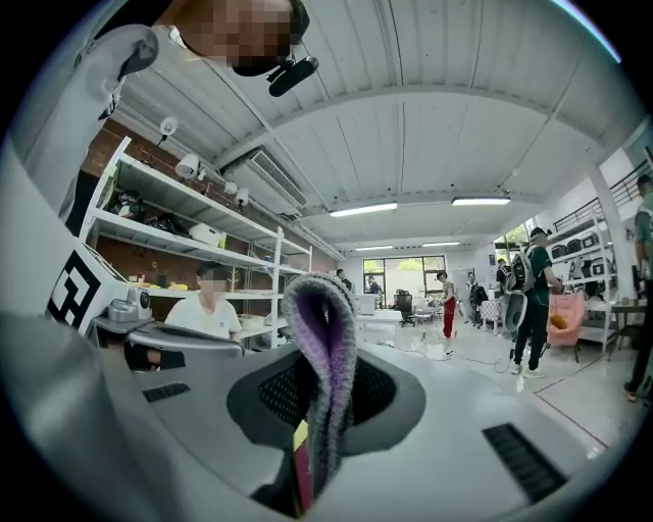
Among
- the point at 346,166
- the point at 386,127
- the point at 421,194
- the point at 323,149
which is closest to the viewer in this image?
the point at 386,127

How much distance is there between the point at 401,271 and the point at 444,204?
3.227m

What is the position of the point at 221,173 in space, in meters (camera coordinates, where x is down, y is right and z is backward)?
(-1.367, -1.645, -1.867)

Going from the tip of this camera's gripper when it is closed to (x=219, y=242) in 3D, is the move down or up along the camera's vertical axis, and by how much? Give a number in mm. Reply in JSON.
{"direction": "up", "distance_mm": 295}

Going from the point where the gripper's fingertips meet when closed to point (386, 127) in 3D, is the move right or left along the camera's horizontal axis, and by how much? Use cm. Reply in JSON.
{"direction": "right", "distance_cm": 70.5}

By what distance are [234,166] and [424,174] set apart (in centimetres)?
300.4

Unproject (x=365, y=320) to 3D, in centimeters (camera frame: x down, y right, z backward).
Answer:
(71.0, 44.5, -179.9)

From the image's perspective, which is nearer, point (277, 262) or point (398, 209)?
point (277, 262)

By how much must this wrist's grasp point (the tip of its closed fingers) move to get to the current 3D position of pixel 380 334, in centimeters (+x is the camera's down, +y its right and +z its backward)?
(90.1, 67.5, -176.9)

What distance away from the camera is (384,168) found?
218.3 centimetres

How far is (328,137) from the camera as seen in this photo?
1677mm

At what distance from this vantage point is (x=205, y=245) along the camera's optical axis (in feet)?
3.960

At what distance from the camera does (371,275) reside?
575.2 centimetres

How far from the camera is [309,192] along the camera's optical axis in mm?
2887

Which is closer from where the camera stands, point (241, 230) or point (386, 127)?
point (386, 127)

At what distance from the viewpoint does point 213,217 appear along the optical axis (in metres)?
1.565

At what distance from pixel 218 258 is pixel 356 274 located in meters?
4.833

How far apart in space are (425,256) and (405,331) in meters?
3.110

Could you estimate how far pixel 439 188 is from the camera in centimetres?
241.9

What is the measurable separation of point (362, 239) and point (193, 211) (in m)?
4.483

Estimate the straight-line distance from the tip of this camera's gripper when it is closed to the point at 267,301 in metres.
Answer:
3.018

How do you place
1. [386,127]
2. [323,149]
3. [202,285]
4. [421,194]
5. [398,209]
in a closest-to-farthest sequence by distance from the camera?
[202,285]
[386,127]
[323,149]
[421,194]
[398,209]

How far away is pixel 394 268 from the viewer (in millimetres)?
5712

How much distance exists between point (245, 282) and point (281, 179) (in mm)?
1742

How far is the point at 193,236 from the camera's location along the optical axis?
1.149 meters

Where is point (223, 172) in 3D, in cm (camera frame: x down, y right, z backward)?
(-136.6, -159.4, -185.1)
